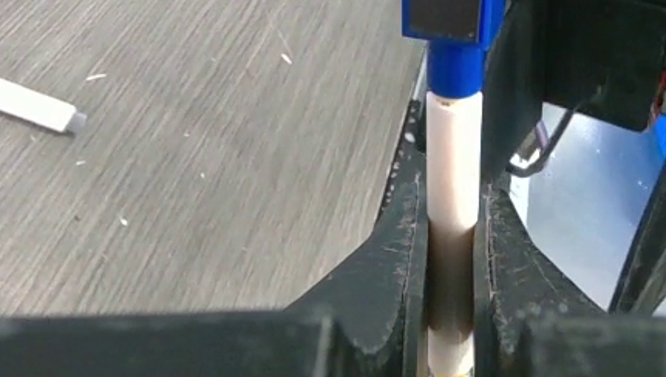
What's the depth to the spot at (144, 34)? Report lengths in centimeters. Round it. Its depth is about 38cm.
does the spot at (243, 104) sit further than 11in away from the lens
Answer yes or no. yes
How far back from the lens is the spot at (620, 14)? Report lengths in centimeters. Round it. About 18cm from the camera.
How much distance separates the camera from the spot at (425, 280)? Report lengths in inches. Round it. About 4in from the camera.
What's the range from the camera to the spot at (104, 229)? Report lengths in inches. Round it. The spot at (104, 229) sits about 13in away.
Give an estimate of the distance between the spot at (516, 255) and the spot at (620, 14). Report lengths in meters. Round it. They're about 0.12m apart.
